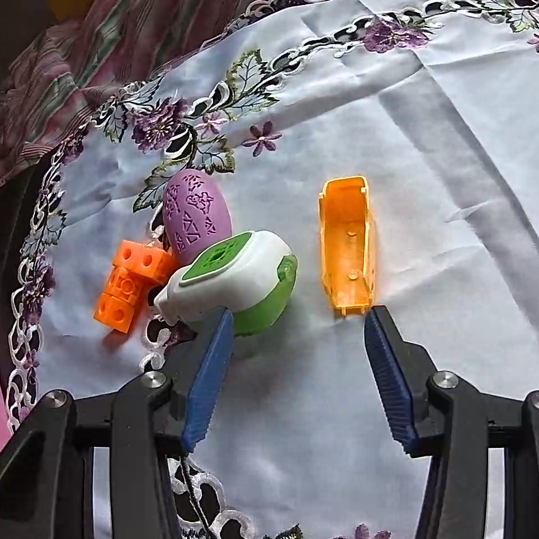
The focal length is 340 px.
> If someone pokes the left side of the orange open plastic shell at (346, 247) from the camera's perspective, does it slide closer or farther with respect to the purple patterned plastic egg at (195, 212)? Format: JSON
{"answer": "farther"}
> If something were placed exactly halfway between the orange open plastic shell at (346, 247) and the white-and-green rounded plastic gadget at (233, 281), would it appear to the right of the orange open plastic shell at (346, 247)? Format: JSON
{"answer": "no"}
